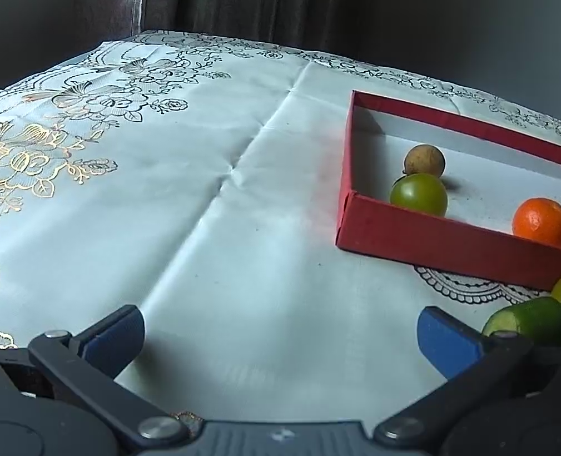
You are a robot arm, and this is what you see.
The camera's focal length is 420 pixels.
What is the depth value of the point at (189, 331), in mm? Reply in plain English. The point at (189, 331) appears at a camera distance of 163 mm.
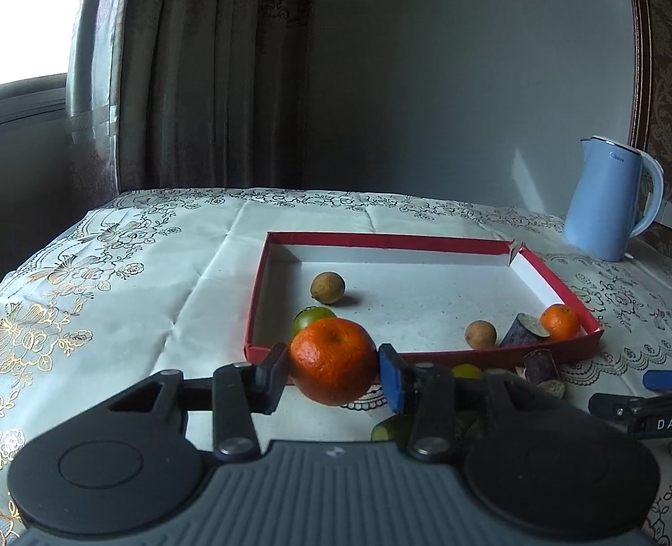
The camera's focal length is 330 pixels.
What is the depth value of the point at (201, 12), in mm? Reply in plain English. The point at (201, 12) appears at a camera distance of 596 mm.
